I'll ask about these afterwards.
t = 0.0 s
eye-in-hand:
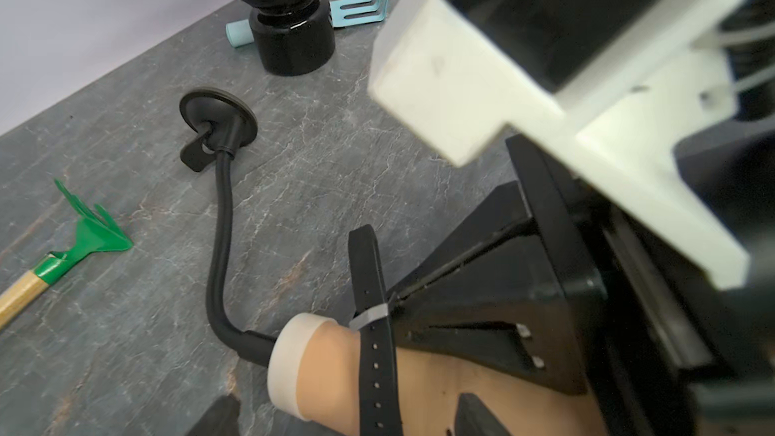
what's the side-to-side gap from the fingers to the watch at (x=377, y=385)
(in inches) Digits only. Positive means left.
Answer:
-0.6
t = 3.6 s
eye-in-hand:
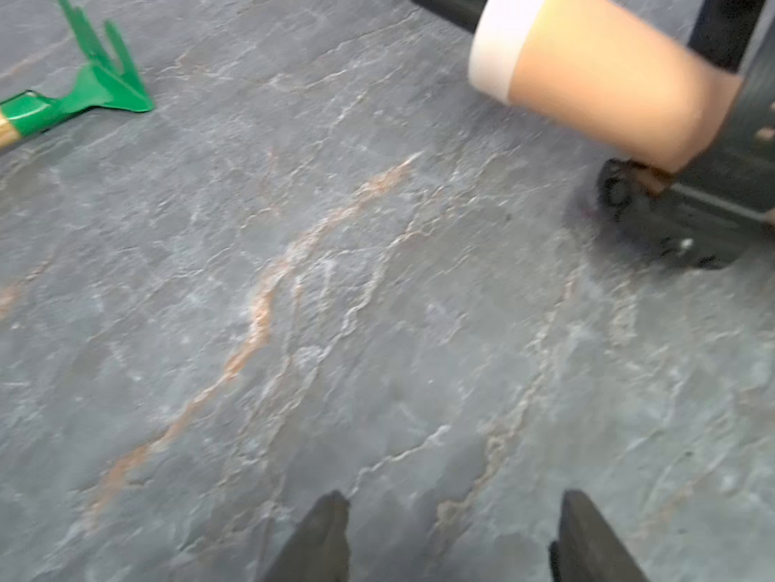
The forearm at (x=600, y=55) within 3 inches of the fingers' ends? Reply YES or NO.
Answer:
NO
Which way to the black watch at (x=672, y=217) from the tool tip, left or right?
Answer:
right
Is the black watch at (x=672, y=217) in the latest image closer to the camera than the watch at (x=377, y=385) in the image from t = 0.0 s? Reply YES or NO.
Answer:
NO
